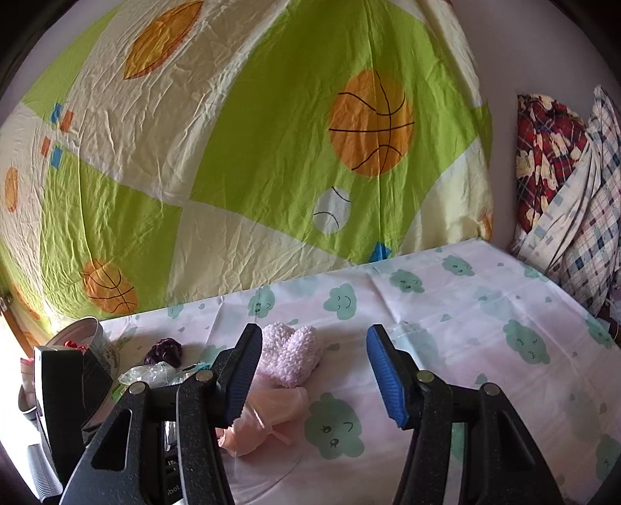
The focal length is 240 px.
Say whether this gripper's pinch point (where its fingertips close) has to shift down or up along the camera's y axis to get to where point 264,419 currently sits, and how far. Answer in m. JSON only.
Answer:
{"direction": "down", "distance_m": 0.079}

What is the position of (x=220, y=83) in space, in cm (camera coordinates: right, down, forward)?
(-12.6, -24.9, 23.3)

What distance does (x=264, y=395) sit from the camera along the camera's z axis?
7.14 inches

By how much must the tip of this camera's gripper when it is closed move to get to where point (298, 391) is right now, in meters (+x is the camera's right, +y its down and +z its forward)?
(-0.014, 0.071, 0.058)

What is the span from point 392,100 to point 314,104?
0.379ft

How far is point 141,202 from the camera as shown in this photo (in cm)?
28.9

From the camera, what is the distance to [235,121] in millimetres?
267

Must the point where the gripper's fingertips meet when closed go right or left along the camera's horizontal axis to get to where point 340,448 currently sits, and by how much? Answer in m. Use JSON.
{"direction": "right", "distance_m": 0.020}

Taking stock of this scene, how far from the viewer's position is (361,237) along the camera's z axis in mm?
374

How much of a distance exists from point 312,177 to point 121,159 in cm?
30.5

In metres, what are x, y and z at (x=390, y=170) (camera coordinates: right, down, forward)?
(0.117, -0.146, 0.326)

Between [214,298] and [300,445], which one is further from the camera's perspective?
[214,298]

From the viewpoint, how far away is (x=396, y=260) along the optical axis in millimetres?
375

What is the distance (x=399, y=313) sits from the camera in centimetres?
26.5

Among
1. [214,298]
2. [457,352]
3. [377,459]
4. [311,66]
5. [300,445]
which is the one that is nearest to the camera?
[377,459]

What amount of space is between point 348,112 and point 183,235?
31.2 cm

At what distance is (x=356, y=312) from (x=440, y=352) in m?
0.119

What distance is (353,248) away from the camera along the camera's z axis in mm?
382

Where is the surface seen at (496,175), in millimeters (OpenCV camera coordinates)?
(361, -182, 342)

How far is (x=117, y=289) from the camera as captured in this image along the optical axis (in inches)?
13.91

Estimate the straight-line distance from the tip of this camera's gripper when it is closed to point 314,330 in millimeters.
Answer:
109

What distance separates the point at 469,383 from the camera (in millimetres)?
157

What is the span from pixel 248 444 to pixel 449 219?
0.422 meters

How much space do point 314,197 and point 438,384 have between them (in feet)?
1.025

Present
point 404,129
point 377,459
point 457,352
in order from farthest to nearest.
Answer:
point 404,129 > point 457,352 > point 377,459

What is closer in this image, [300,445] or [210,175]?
[300,445]

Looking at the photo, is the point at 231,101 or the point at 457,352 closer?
the point at 457,352
